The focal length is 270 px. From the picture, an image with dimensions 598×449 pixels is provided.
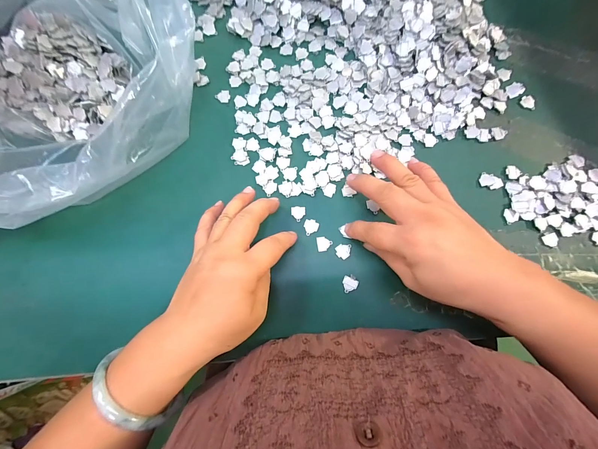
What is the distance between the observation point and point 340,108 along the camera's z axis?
11.58 inches

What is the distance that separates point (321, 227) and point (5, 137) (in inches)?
12.50

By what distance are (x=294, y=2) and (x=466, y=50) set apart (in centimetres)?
19.3

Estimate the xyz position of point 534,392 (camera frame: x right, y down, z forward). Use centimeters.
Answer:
(13.1, 9.4, 15.2)

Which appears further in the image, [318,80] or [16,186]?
[318,80]

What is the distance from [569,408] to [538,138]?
0.26 m

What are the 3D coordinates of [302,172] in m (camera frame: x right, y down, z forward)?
(0.003, -0.054, 0.283)

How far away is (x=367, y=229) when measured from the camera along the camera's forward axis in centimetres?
23.5

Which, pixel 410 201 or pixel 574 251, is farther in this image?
pixel 574 251

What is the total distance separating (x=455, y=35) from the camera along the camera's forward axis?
285mm

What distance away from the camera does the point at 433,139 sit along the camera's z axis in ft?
0.94

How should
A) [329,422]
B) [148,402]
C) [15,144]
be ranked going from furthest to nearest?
[15,144]
[148,402]
[329,422]

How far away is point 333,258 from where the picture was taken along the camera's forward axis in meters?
0.27

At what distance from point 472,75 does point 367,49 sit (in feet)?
0.38

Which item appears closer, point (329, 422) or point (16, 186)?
point (329, 422)

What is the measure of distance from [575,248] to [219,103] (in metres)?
0.39

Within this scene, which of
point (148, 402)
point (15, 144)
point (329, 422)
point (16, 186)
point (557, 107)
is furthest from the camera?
point (557, 107)

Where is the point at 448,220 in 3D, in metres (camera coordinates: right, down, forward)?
(0.110, -0.003, 0.202)

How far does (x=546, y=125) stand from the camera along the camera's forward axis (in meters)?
0.29

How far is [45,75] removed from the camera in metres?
0.26

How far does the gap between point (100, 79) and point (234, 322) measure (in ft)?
0.89

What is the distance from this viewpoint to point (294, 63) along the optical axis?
1.005 ft

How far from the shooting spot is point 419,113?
28.7 cm
